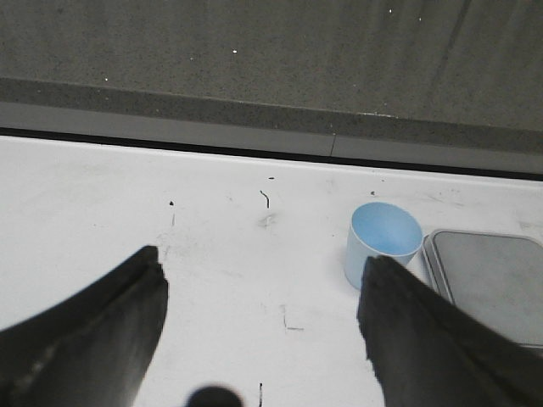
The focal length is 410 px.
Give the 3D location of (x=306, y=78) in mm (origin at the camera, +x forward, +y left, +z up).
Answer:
(636, -53, 162)

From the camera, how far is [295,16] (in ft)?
2.698

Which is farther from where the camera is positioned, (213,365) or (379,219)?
(379,219)

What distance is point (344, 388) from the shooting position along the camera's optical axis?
1.280 feet

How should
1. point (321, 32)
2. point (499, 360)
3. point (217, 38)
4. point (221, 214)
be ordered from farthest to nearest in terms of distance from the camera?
point (321, 32)
point (217, 38)
point (221, 214)
point (499, 360)

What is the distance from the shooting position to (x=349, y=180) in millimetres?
614

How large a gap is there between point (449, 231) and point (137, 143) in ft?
1.479

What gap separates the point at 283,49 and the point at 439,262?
0.428 metres

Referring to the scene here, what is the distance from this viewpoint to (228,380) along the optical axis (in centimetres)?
38.6

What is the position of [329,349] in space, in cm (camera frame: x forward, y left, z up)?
(41.7, -5.7, -16.5)

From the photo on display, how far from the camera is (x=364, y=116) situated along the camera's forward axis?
57.8 centimetres

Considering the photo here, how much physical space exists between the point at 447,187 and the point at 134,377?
0.601 m

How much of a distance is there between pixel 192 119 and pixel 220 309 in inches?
11.00

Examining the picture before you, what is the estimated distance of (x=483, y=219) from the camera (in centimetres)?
57.7

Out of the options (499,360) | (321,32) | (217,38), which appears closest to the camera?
(499,360)

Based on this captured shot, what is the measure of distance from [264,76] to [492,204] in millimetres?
381

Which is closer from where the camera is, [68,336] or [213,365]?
[68,336]

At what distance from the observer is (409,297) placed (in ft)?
0.297

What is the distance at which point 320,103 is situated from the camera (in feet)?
1.919

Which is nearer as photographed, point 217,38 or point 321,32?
point 217,38

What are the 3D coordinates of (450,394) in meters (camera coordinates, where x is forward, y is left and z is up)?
(0.074, -0.032, -0.037)

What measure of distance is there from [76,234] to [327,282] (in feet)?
0.984

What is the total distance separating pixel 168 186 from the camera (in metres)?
0.569
